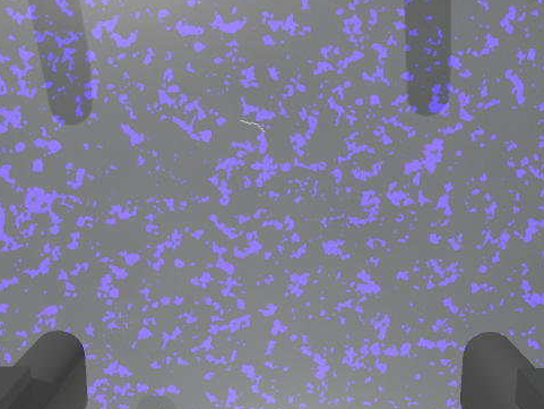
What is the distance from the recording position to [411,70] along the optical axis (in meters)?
0.169

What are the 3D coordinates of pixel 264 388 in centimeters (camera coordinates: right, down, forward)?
(-0.2, 5.6, 18.3)

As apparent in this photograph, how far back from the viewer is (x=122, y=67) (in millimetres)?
168

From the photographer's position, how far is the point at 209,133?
0.562 feet

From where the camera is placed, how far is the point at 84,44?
0.547 feet

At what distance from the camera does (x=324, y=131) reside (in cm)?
17.2

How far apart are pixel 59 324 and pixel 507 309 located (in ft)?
0.444

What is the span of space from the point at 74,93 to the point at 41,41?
17mm

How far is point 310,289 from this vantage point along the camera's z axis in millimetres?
179

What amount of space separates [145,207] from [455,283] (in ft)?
0.311

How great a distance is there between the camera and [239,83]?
0.555 ft

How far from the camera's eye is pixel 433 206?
0.575ft

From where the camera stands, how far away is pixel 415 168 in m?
0.174

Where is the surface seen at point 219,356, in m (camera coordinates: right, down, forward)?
(-0.016, 0.046, 0.182)

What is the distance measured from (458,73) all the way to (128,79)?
3.69 inches

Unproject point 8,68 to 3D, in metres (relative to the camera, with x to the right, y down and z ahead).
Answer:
(-0.074, -0.038, 0.168)
